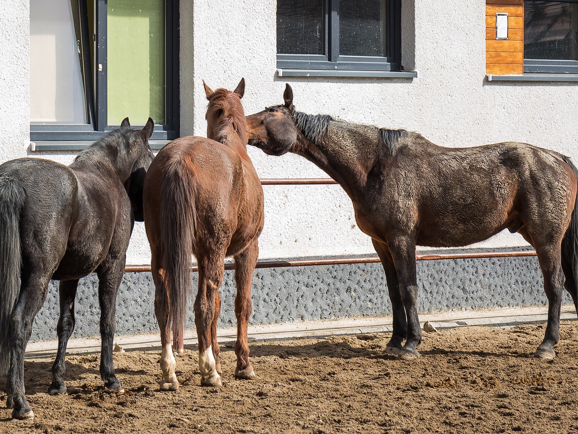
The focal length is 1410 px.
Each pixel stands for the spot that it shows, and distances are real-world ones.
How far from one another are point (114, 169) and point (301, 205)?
4.90 meters

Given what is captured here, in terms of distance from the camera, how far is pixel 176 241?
8427mm

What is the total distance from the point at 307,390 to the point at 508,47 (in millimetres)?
7959

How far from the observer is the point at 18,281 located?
777 cm

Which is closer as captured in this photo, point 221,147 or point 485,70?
point 221,147

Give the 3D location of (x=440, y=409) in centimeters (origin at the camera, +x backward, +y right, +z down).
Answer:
(-839, 90, 115)

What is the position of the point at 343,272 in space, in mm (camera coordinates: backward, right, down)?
(-14658, 571, 577)

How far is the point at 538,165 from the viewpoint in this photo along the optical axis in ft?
38.3

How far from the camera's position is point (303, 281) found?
47.0 ft

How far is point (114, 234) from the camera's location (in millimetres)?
9394

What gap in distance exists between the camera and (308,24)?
49.7ft

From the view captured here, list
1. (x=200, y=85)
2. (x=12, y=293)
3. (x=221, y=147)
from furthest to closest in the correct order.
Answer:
(x=200, y=85) > (x=221, y=147) > (x=12, y=293)

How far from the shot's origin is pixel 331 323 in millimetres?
14228

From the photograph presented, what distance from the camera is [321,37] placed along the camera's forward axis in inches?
599

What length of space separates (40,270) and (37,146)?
4.94 metres

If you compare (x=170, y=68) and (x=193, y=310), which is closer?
(x=193, y=310)

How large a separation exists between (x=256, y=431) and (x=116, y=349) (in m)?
4.24

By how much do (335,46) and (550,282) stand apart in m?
4.46

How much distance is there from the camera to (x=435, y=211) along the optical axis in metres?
11.6

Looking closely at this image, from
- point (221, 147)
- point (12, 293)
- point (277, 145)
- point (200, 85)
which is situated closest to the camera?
point (12, 293)

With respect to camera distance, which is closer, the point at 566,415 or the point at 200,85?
the point at 566,415

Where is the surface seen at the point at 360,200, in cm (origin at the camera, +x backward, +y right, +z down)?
(-1158, 59, -13)

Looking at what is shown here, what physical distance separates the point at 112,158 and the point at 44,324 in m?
3.05
